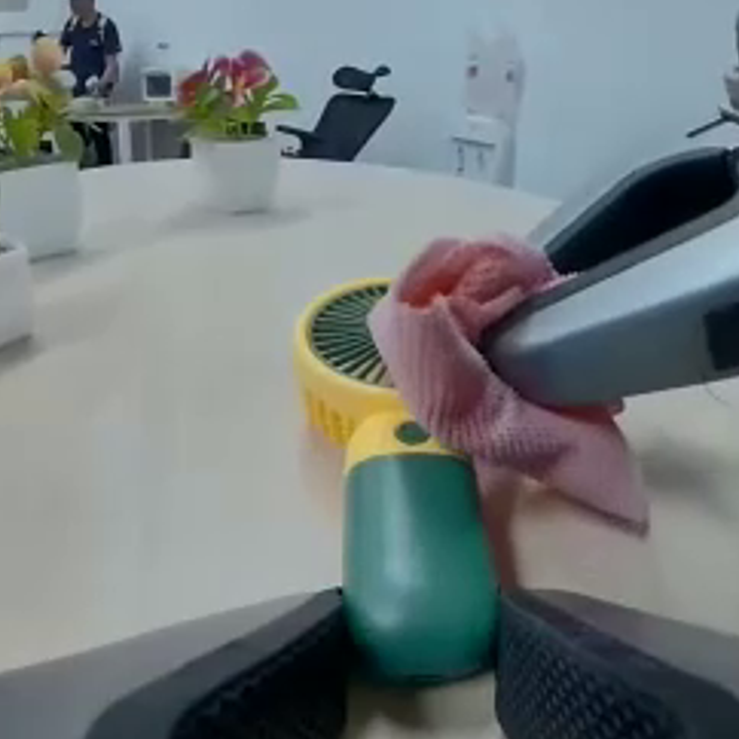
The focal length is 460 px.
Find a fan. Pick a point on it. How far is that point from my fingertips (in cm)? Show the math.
Where the fingertips would meet: pixel (448, 579), depth: about 11.0 cm
Fan: pixel (416, 548), depth: about 10.9 cm
Forward = object depth - fingertip depth = 10.9 - 11.0 = -0.1 cm
Right of the fingertips: about -0.8 cm
Down from the fingertips: about -0.9 cm
Distance = sqrt(forward^2 + right^2 + down^2) = sqrt((-0.1)^2 + (-0.8)^2 + (-0.9)^2) = 1.2 cm
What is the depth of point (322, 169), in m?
0.74
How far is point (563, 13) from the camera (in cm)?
214.4
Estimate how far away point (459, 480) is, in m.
0.12
